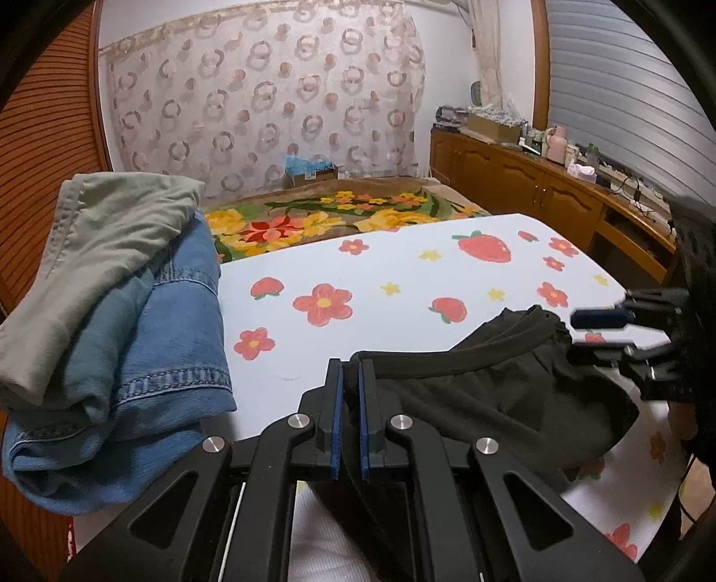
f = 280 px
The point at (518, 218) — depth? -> That's 41.2 cm.
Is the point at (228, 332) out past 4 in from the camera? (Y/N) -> Y
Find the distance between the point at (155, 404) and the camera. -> 9.6 cm from the camera.
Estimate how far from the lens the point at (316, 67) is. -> It's 136.4 cm away.
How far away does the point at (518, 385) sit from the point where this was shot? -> 16.4 cm from the camera.
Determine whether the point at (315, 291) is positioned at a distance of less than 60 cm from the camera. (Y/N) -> Y
